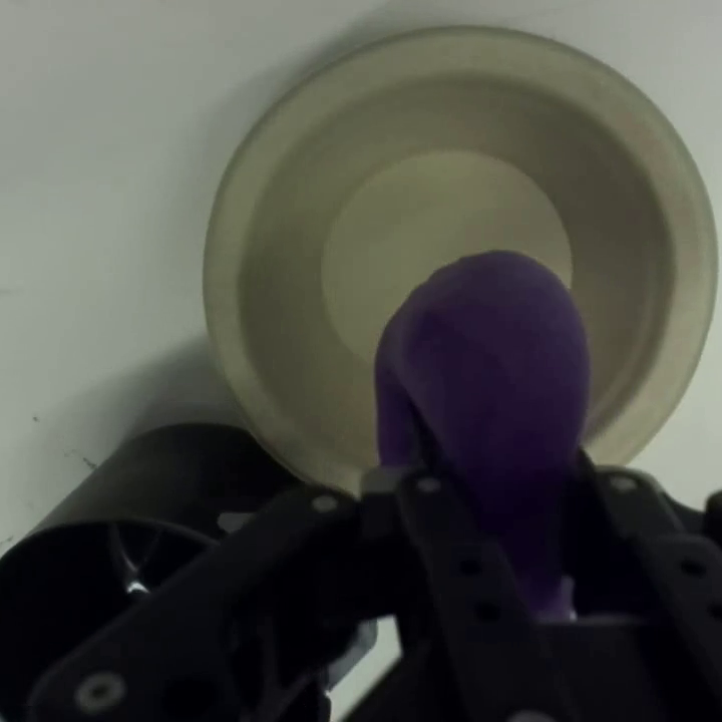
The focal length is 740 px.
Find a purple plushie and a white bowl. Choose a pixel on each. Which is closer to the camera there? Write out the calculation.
Purple plushie: at (481, 372), depth ≈ 14.5 cm
White bowl: at (468, 141), depth ≈ 24.2 cm
Depths: 14.5 < 24.2
Answer: purple plushie
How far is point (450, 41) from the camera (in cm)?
20.7
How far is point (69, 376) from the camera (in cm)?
28.1
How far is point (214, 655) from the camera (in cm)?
8.9
